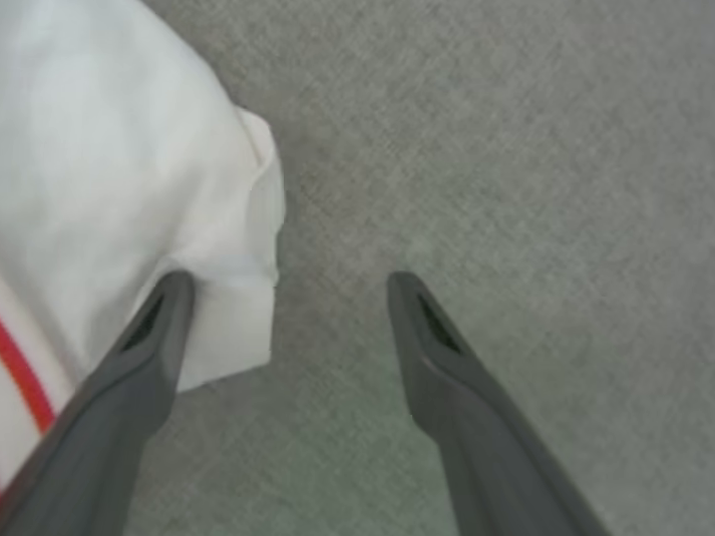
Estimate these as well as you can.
<question>What's the z-distance of the spot at pixel column 365, row 405 from the camera?
A. 84 millimetres
B. 127 millimetres</question>
<answer>B. 127 millimetres</answer>
<question>How much distance separates the camera from the spot at pixel column 305, row 393?
A. 15 millimetres
B. 121 millimetres
C. 30 millimetres
D. 60 millimetres</question>
<answer>B. 121 millimetres</answer>
<question>In this image, is the spot at pixel column 211, row 403 over 200 millimetres away from the camera?
A. No
B. Yes</question>
<answer>A. No</answer>
<question>distance from camera to the spot at pixel column 443, row 226?
A. 128 millimetres
B. 197 millimetres</question>
<answer>A. 128 millimetres</answer>
<question>Of the spot at pixel column 618, row 206 and the spot at pixel column 184, row 190, which is a longer way from the camera?
A. the spot at pixel column 184, row 190
B. the spot at pixel column 618, row 206</question>
<answer>B. the spot at pixel column 618, row 206</answer>
<question>distance from camera to the spot at pixel column 668, row 426?
A. 171 millimetres
B. 363 millimetres</question>
<answer>A. 171 millimetres</answer>
